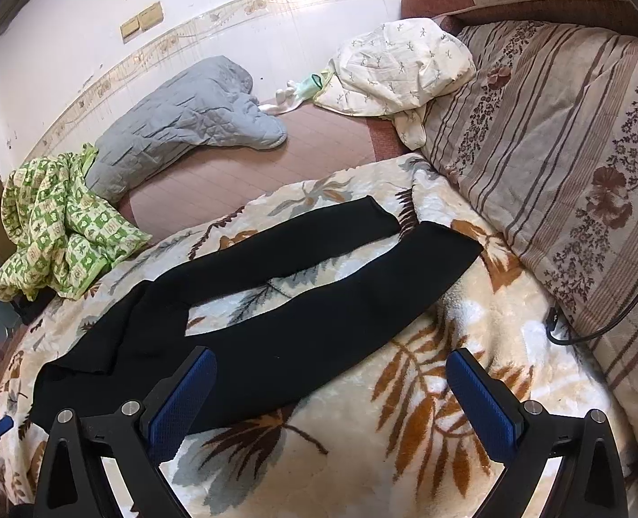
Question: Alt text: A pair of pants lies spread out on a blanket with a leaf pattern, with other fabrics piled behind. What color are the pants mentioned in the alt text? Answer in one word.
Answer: Black

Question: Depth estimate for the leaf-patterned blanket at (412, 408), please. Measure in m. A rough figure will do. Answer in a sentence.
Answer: The camera depth at the leaf-patterned blanket at (412, 408) is 0.16 m.

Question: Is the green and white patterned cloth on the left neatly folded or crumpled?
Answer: It is crumpled in a loose heap.

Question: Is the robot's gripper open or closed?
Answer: The gripper is open, with its two fingers spread wide apart.

